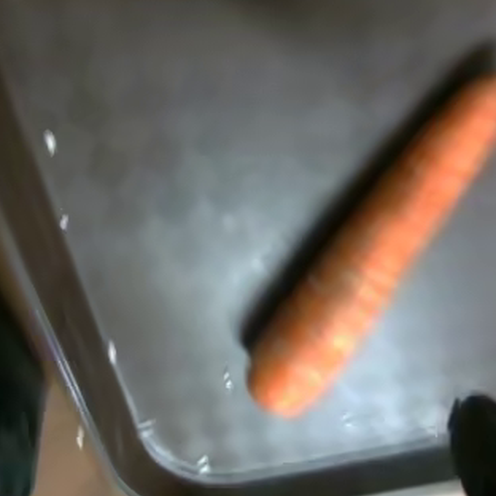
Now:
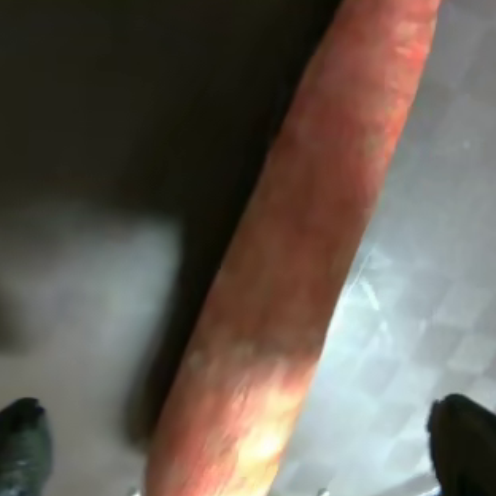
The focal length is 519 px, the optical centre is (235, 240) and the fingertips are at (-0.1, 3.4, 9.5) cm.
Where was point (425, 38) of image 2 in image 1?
[475, 159]
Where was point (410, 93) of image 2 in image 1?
[458, 197]
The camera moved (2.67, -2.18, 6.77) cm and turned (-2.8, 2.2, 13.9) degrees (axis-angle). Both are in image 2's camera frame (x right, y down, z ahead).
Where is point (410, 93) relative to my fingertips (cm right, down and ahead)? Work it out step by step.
In image 1: (458, 197)
Lens distortion: too large to triangulate
Estimated depth: about 8.2 cm
Right of the camera = (x - centre x) * depth / focal length = (410 - 235) * 8.2 / 519 = 2.8 cm
Down from the camera = (y - centre y) * depth / focal length = (93 - 240) * 8.2 / 519 = -2.3 cm
Offset = (right, down, depth) - fingertips = (2.8, -2.3, 8.2) - (-0.1, 3.4, 9.5) = (2.9, -5.7, -1.3) cm
If I closed now, would that point be between the fingertips? no
